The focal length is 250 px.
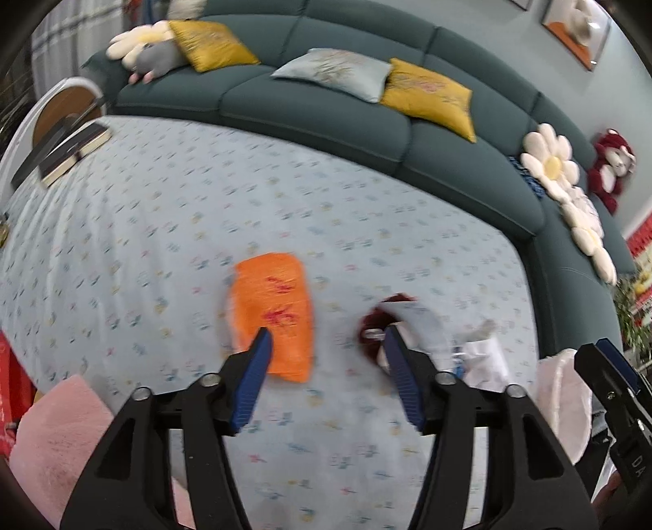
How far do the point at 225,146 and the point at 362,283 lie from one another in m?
0.358

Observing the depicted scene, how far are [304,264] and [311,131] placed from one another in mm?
629

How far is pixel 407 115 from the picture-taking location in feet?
2.803

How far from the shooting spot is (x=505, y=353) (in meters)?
0.304

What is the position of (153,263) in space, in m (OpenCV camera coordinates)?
(-0.219, -0.002, 0.261)

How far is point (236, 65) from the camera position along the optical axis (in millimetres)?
870

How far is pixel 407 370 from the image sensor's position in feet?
0.284

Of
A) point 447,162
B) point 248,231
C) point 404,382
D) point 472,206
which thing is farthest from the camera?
point 472,206

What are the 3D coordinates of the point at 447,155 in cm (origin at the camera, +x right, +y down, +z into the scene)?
(42.1, -38.2, 74.9)

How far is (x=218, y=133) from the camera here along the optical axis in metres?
0.437

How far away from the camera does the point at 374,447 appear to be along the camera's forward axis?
0.209 meters

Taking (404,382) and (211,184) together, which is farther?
(211,184)

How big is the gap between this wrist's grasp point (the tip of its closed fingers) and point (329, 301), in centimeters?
16.4

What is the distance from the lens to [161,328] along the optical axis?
225 millimetres

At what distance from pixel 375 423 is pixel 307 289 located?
6.81 inches

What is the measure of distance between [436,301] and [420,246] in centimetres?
9.6

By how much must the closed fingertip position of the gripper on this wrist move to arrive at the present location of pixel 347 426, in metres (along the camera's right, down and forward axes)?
(0.021, 0.130, 0.087)

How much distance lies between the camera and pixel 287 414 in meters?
0.213

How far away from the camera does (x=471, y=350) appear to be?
25.7cm

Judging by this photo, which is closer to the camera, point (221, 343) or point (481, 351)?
point (221, 343)

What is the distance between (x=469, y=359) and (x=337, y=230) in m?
0.253

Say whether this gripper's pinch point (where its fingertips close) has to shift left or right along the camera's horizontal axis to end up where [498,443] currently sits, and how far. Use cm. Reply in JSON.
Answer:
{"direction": "right", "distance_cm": 5.6}

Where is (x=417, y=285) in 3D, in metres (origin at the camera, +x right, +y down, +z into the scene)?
(0.126, 0.029, 0.337)

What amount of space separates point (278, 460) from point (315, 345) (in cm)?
13.0

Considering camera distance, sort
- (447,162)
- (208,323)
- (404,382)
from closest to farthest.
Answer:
(404,382) < (208,323) < (447,162)

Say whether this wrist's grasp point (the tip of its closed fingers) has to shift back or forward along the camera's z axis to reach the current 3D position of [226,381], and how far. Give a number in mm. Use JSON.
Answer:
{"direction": "back", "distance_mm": 53}

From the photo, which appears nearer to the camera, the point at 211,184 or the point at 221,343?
the point at 221,343
